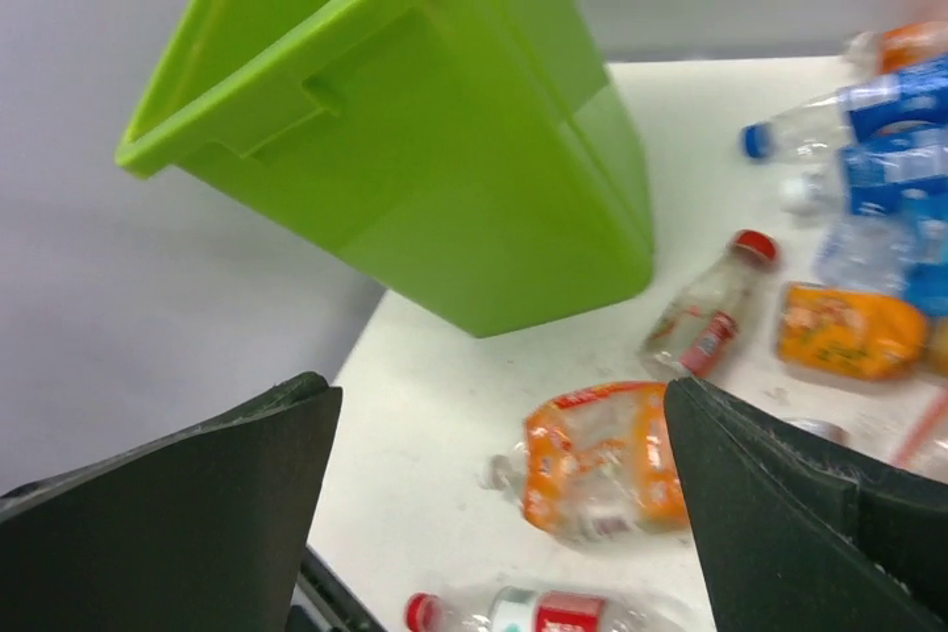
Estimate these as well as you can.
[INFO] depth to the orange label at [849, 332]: 39.4 cm
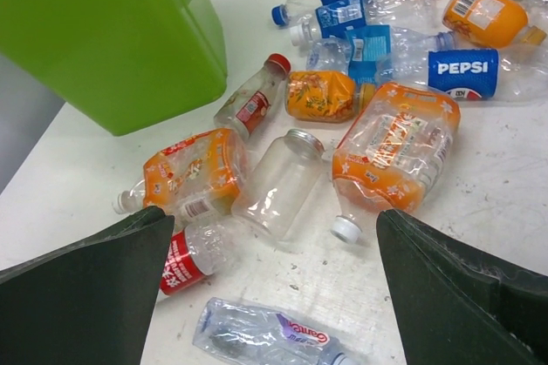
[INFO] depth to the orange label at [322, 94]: 49.7 cm
